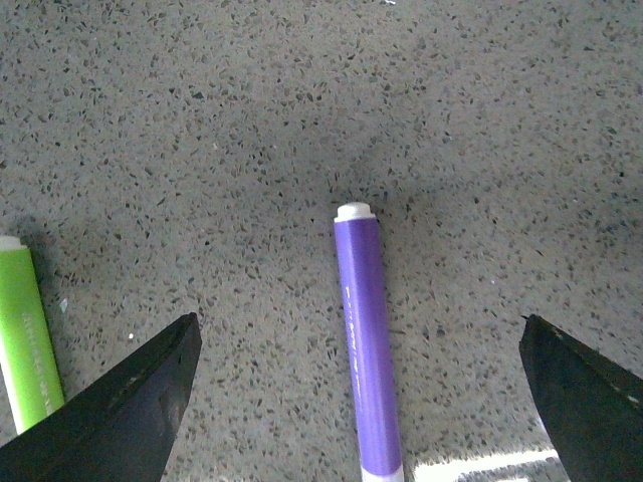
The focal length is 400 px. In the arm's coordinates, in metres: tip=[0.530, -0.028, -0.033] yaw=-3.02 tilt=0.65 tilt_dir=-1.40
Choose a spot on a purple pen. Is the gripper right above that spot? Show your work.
Purple pen: pixel (356, 225)
Where the gripper would land: (348, 321)
Offset right in the picture ≈ 0.001 m
Offset up in the picture ≈ 0.033 m
Picture right, in the arm's axes = (cos(yaw), sin(yaw)) = (cos(-3.02), sin(-3.02)) = (-0.993, -0.121)
Picture up, in the arm's axes = (-sin(yaw), cos(yaw)) = (0.121, -0.993)
Move = offset right × picture right + offset up × picture up = 0.001 × (-0.993, -0.121) + 0.033 × (0.121, -0.993) = (0.003, -0.033) m
Goal = tip + move = (0.530, -0.028) + (0.003, -0.033) = (0.533, -0.061) m
Length of the move = √(0.003² + (-0.033)²) = 0.033 m
Lined up (within 0.02 m)? 0.033 ≥ 0.02, so no
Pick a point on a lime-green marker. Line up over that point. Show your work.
Lime-green marker: pixel (30, 372)
Where the gripper would land: (348, 321)
Offset right in the picture ≈ -0.115 m
Offset up in the picture ≈ -0.021 m
Picture right, in the arm's axes = (cos(yaw), sin(yaw)) = (cos(-3.02), sin(-3.02)) = (-0.993, -0.121)
Picture up, in the arm's axes = (-sin(yaw), cos(yaw)) = (0.121, -0.993)
Move = offset right × picture right + offset up × picture up = -0.115 × (-0.993, -0.121) + (-0.021) × (0.121, -0.993) = (0.112, 0.035) m
Goal = tip + move = (0.530, -0.028) + (0.112, 0.035) = (0.642, 0.007) m
Length of the move = √(0.112² + 0.035²) = 0.117 m
Already lined up (within 0.02 m)? 0.117 ≥ 0.02, so no
